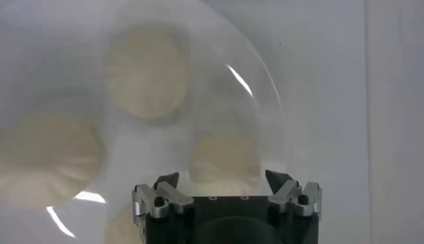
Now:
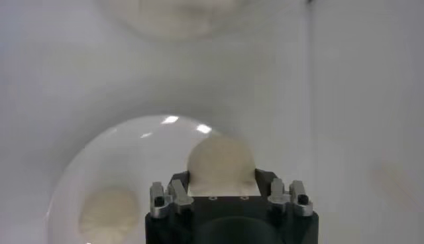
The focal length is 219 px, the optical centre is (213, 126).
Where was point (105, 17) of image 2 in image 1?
out of view
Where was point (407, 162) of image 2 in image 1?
out of view
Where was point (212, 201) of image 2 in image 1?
on the gripper
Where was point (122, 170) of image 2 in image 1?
[67, 80]
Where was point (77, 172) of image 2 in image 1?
out of view
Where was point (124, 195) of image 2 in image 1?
[75, 124]
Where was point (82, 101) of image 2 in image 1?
out of view
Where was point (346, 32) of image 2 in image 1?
out of view
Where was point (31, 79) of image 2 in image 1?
out of view
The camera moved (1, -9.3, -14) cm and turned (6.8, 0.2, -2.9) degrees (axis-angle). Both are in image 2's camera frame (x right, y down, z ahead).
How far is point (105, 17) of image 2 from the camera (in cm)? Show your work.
In image 1: out of view, so can't triangulate
Depth by eye ≈ 34.4 cm
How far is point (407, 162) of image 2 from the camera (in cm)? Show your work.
In image 1: out of view, so can't triangulate
Depth by eye ≈ 31.0 cm
